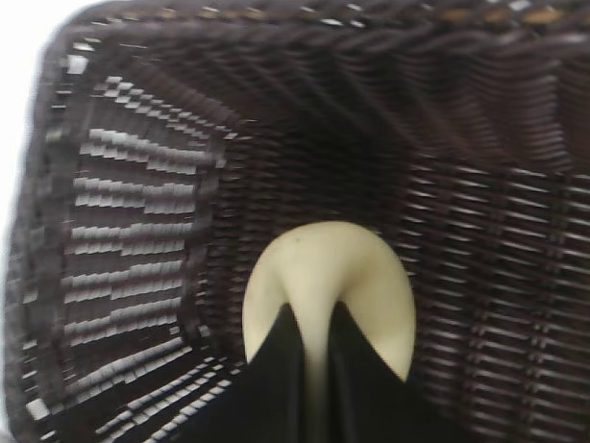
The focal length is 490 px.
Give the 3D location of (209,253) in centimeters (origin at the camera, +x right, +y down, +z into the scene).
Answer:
(-4.3, 1.6, 25.1)

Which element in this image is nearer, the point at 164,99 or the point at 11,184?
the point at 164,99

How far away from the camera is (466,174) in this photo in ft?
0.637

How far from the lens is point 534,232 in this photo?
0.182m

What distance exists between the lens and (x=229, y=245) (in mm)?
246

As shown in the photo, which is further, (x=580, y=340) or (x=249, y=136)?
(x=249, y=136)

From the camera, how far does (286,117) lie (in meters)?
0.204

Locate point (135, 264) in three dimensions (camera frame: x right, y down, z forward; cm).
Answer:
(-7.5, 2.0, 23.5)

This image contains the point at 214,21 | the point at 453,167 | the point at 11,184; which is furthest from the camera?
the point at 11,184

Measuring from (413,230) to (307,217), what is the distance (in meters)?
0.049

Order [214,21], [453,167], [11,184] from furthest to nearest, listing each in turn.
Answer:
1. [11,184]
2. [453,167]
3. [214,21]

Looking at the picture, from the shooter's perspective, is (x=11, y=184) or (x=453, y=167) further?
(x=11, y=184)

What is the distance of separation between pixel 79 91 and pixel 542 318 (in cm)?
19.3

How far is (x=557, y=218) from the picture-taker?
0.587 ft

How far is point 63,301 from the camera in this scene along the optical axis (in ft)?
0.701

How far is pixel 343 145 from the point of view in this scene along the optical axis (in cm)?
22.0

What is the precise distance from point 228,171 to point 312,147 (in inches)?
1.89

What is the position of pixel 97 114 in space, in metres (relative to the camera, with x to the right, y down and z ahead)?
(-0.080, -0.043, 0.201)

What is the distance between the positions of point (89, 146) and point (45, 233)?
3.9 cm

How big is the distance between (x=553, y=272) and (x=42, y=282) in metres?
0.199

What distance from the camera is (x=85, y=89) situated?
193 mm

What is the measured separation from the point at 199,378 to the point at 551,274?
6.34 inches

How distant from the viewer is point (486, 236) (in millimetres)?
190
